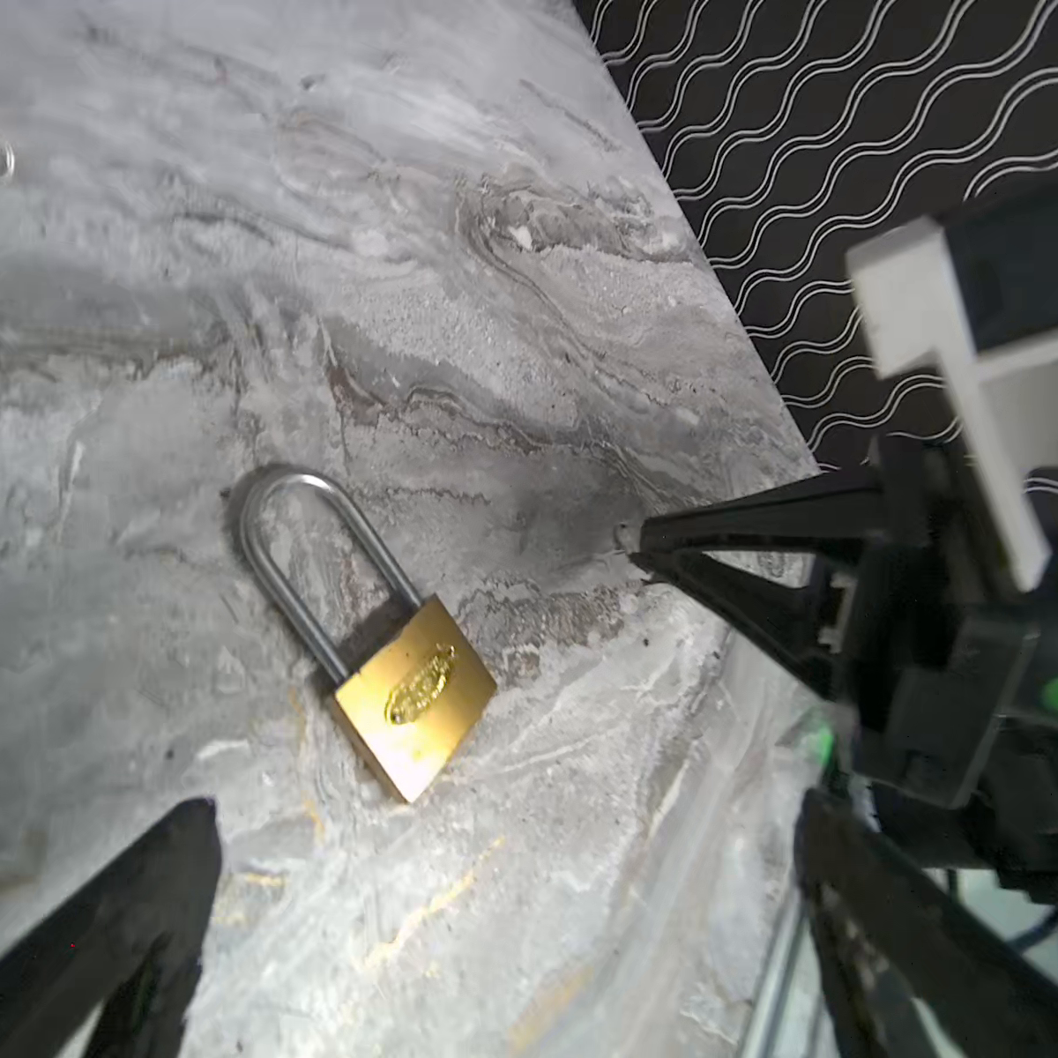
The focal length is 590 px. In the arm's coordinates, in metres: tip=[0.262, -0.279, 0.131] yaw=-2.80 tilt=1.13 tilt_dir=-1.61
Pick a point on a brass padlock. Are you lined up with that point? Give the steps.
Brass padlock: pixel (412, 703)
Where the gripper would land if it went straight down: (253, 854)
Gap right in the picture ≈ 0.041 m
Gap up in the picture ≈ 0.044 m
Picture right, in the arm's axes = (cos(yaw), sin(yaw)) = (cos(-2.80), sin(-2.80)) = (-0.942, -0.335)
Picture up, in the arm's axes = (-sin(yaw), cos(yaw)) = (0.335, -0.942)
Move = gap right · picture right + gap up · picture up = 0.041 · (-0.942, -0.335) + 0.044 · (0.335, -0.942) = (-0.024, -0.055) m
New position = tip + move = (0.262, -0.279) + (-0.024, -0.055) = (0.238, -0.334) m
Length of the move = √((-0.024)² + (-0.055)²) = 0.060 m
Lined up (within 0.02 m)? 0.060 ≥ 0.02, so no
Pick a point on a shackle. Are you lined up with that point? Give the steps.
Shackle: pixel (276, 479)
Where the gripper would land if it went straight down: (253, 854)
Gap right in the picture ≈ -0.018 m (as if seen from straight overhead; perspective puts the point's pixel right of the landing spot)
Gap up in the picture ≈ 0.115 m
Picture right, in the arm's axes = (cos(yaw), sin(yaw)) = (cos(-2.80), sin(-2.80)) = (-0.942, -0.335)
Picture up, in the arm's axes = (-sin(yaw), cos(yaw)) = (0.335, -0.942)
Move = gap right · picture right + gap up · picture up = -0.018 · (-0.942, -0.335) + 0.115 · (0.335, -0.942) = (0.055, -0.102) m
New position = tip + move = (0.262, -0.279) + (0.055, -0.102) = (0.317, -0.381) m
Length of the move = √(0.055² + (-0.102)²) = 0.116 m
Lined up (within 0.02 m)? 0.116 ≥ 0.02, so no
